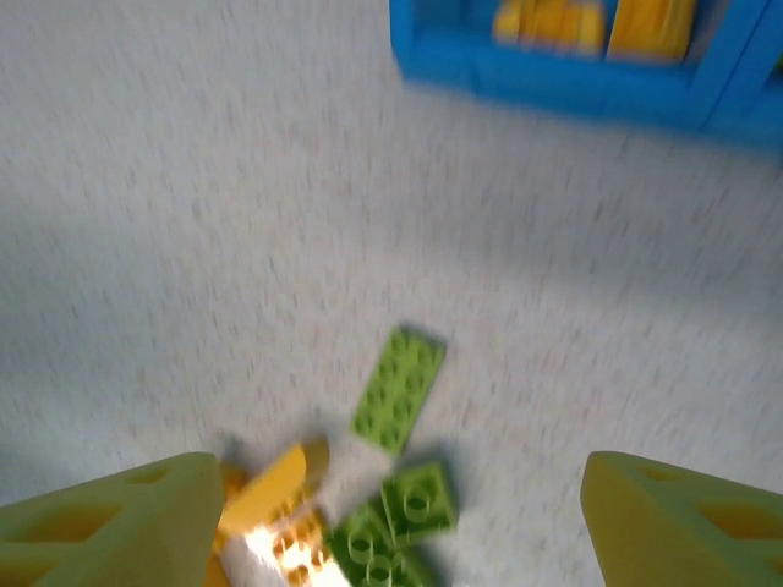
**If this photo were rotated 180 degrees, would the orange lego at (651, 29) end up left of centre?**
yes

**To bring the green brick at (420, 506) toward the orange lego at (651, 29), should the gripper drag it leftward in the image?**
no

**If this photo were rotated 180 degrees, which would then sit nearer the top edge, the orange lego at (651, 29) or the green brick at (420, 506)?**
the green brick

